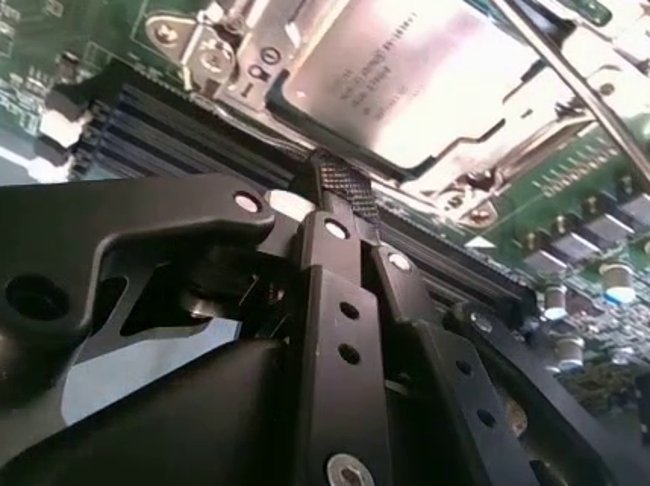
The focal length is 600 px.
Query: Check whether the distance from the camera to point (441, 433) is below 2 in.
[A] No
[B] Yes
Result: A
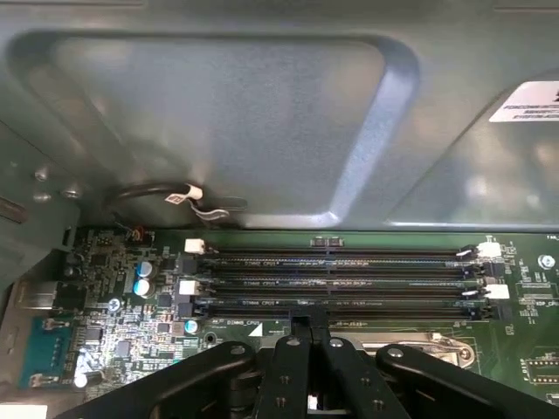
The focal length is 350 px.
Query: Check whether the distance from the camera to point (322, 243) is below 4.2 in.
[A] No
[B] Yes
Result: A
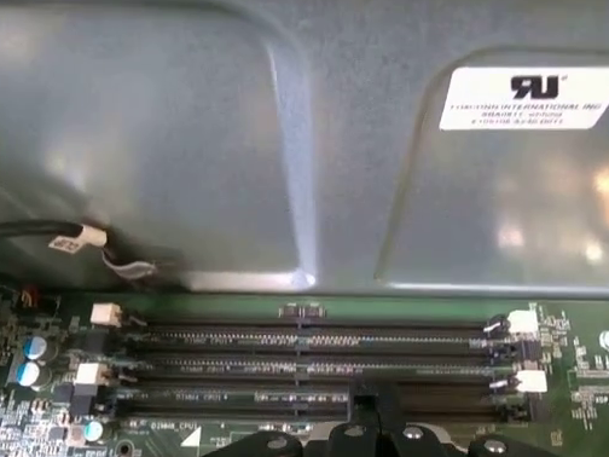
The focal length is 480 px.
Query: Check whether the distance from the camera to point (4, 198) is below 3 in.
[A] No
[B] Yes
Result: A
